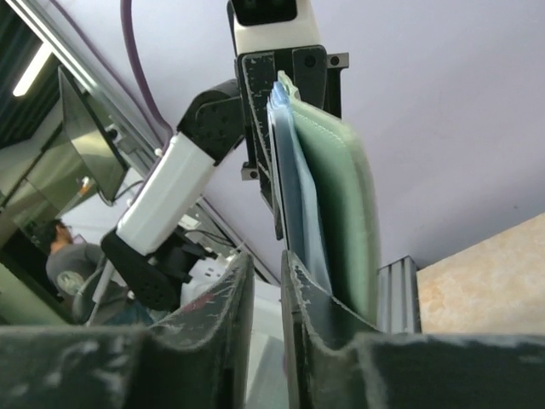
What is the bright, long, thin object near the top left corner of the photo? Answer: It is a ceiling light.
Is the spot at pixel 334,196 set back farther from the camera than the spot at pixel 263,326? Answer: nope
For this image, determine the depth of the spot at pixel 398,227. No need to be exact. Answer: around 73 centimetres
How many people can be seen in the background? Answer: There is one person in the background.
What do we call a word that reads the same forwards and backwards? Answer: It is called a palindrome.
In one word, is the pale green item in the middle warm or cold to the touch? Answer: Unknown
